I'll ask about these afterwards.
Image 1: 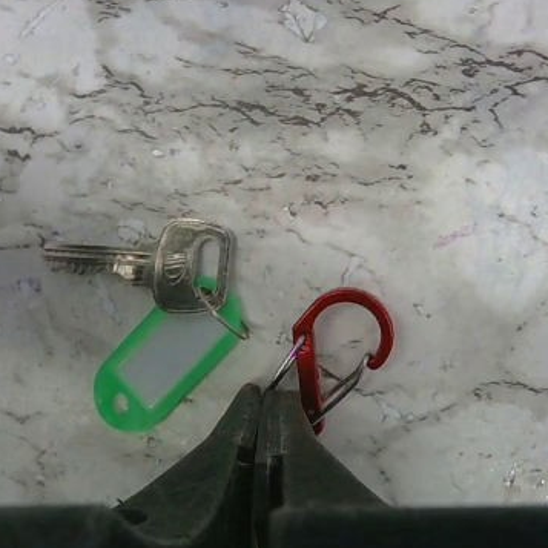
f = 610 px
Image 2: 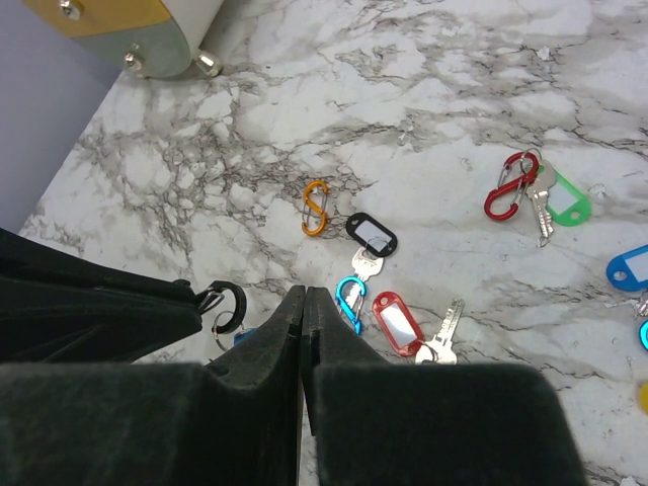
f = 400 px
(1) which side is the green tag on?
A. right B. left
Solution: A
